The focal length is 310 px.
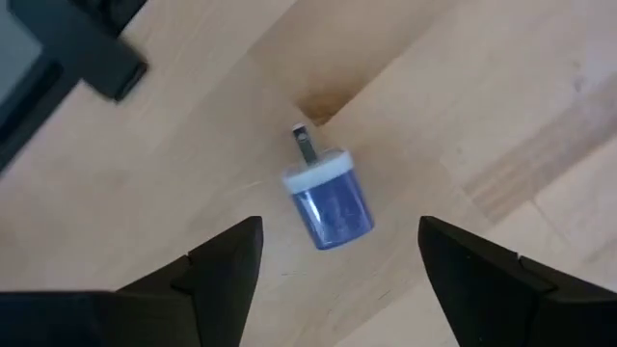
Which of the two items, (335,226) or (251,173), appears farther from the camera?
(251,173)

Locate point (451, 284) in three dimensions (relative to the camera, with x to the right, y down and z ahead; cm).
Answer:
(3.9, 3.0, 8.6)

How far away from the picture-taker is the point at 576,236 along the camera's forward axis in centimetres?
15.4

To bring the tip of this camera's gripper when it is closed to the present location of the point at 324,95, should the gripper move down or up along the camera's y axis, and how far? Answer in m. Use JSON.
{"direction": "up", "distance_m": 0.054}

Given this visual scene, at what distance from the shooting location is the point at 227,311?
0.075 meters

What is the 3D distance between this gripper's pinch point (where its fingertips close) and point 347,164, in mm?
26

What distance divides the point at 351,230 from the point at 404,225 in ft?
0.137

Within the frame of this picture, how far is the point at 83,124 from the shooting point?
0.147m

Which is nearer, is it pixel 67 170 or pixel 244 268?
pixel 244 268

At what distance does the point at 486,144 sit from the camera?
0.144 metres

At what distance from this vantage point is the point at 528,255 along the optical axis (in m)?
0.157

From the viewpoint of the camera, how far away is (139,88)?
14.2 centimetres

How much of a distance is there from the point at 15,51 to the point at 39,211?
7.7cm

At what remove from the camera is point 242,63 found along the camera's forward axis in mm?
138

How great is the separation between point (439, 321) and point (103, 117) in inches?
7.86

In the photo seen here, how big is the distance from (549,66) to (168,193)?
7.24 inches

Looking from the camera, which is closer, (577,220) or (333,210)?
(333,210)

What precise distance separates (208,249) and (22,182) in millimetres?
142

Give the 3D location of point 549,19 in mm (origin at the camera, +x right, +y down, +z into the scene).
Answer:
(100, -65, 129)

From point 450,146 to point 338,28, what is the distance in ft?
0.240

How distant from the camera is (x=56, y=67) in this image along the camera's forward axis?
14.0 centimetres

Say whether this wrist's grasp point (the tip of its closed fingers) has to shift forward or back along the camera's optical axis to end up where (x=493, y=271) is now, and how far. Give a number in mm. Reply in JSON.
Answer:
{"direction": "back", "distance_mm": 40}

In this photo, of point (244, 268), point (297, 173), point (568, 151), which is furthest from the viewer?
point (568, 151)

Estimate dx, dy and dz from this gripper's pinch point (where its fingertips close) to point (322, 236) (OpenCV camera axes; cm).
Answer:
(-0.5, 0.6, 1.7)

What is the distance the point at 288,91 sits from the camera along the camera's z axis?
14.0cm

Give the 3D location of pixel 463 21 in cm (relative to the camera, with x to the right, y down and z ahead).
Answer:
(6.5, -6.5, 13.1)

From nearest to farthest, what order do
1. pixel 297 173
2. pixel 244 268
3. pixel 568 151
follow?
1. pixel 244 268
2. pixel 297 173
3. pixel 568 151
